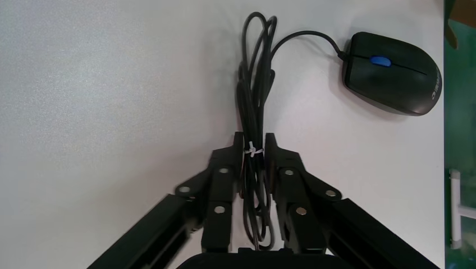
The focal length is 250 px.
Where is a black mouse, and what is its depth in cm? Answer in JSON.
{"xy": [393, 73], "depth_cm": 20.0}
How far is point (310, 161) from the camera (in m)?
0.199
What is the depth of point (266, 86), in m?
0.173
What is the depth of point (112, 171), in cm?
15.4
